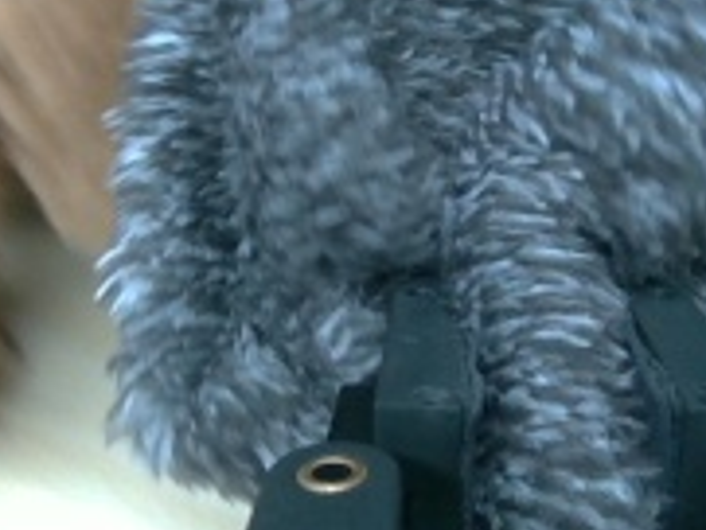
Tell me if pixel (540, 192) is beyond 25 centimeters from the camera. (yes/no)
No.
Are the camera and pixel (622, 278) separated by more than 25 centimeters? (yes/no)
No.
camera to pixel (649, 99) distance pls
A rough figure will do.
~11 centimeters.
